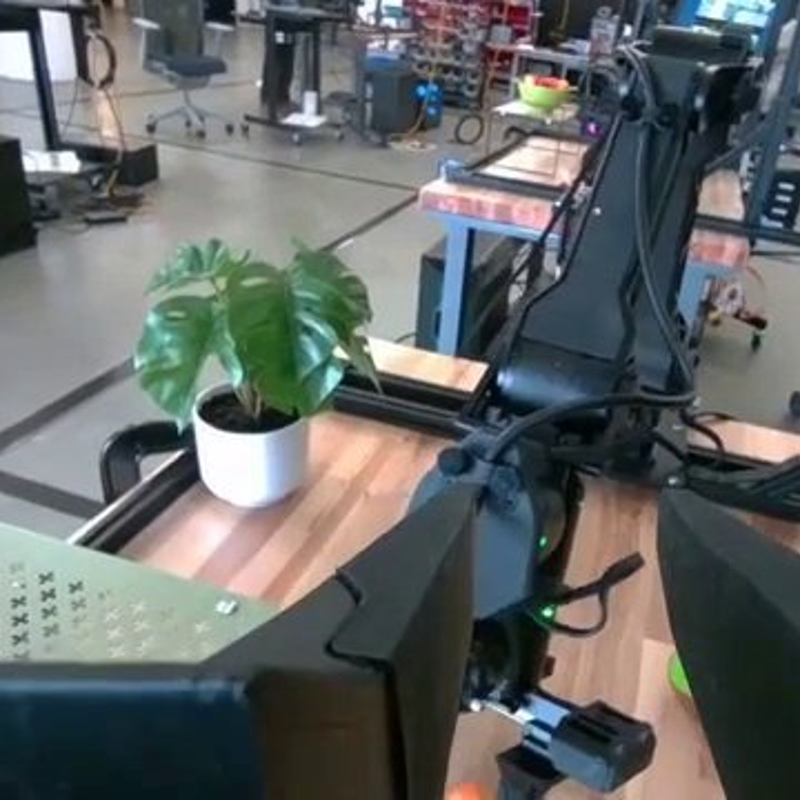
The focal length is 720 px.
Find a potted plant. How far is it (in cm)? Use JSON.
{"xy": [247, 314], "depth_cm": 49.7}
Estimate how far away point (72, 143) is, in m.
4.024
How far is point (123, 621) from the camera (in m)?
0.315
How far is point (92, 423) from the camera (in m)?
2.221
